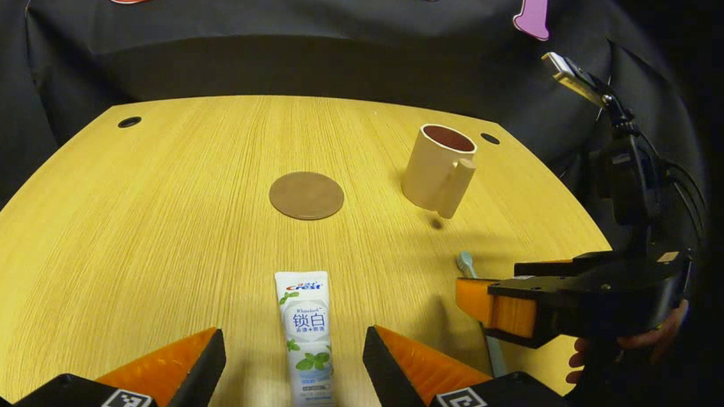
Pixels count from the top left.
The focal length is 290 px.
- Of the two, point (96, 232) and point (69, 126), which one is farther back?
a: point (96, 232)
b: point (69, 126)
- b: point (69, 126)
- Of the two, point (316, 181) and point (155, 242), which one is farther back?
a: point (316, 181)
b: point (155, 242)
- a: point (316, 181)
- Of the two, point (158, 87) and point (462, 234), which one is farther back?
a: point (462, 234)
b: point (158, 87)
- b: point (158, 87)
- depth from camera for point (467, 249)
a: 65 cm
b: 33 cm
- b: 33 cm
